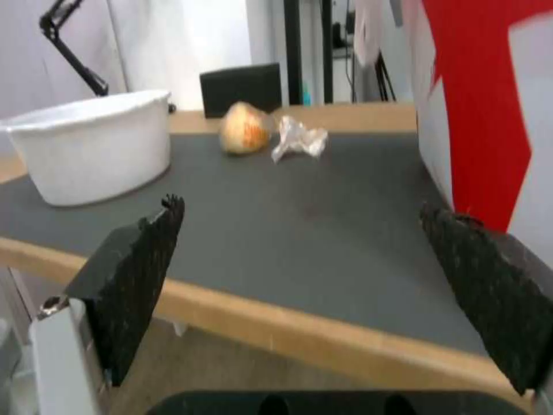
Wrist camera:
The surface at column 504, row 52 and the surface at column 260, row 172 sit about thirty centimetres from each other.
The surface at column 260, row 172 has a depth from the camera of forty centimetres.
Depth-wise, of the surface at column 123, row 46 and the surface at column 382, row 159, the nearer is the surface at column 382, row 159.
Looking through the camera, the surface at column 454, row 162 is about twenty centimetres away.
